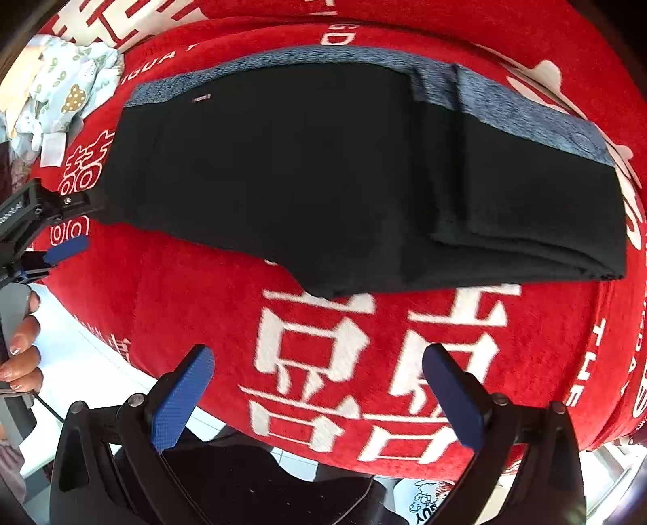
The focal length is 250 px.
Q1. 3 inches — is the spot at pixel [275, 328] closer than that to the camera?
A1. No.

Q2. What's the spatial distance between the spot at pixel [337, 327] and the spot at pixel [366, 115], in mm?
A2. 155 millimetres.

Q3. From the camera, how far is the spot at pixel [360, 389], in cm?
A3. 18.2 centimetres.

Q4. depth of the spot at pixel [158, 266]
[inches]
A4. 8.7 inches.

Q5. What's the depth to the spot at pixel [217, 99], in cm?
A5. 16.6 centimetres.

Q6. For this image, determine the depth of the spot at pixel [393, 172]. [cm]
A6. 14.0 centimetres.

